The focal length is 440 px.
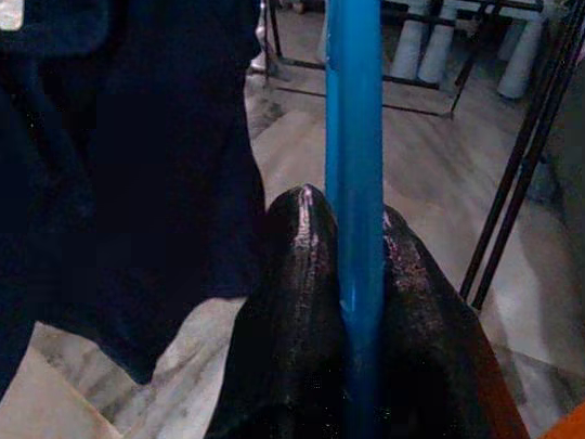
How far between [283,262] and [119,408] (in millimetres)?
804

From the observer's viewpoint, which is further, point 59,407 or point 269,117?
point 269,117

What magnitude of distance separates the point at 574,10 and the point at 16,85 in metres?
0.65

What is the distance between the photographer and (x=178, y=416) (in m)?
0.75

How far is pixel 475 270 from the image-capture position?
786 mm

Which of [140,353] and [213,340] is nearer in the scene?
[140,353]

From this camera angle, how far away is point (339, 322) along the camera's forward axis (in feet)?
0.20

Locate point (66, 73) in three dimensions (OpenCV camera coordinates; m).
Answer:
(-0.118, -0.077, 0.232)

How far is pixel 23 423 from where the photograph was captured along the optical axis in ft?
2.41

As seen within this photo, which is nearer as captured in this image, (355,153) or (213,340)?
(355,153)

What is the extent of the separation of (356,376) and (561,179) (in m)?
1.12

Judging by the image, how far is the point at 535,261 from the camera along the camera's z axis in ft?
3.15

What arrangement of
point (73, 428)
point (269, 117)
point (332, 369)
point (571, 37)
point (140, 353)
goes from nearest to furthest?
point (332, 369), point (140, 353), point (571, 37), point (73, 428), point (269, 117)

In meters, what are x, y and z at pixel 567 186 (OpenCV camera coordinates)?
(0.617, -0.073, 0.969)

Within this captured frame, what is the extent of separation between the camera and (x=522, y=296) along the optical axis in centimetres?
90.9

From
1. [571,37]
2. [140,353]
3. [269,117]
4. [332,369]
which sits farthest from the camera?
[269,117]

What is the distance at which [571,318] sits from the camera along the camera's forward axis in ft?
2.89

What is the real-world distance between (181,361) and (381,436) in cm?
80.5

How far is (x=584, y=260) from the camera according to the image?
0.85 m

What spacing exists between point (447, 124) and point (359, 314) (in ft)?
4.22

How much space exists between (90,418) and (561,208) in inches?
42.13

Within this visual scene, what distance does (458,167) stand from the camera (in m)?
1.13

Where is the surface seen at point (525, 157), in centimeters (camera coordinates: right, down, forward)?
(36.5, -9.6, 67.5)
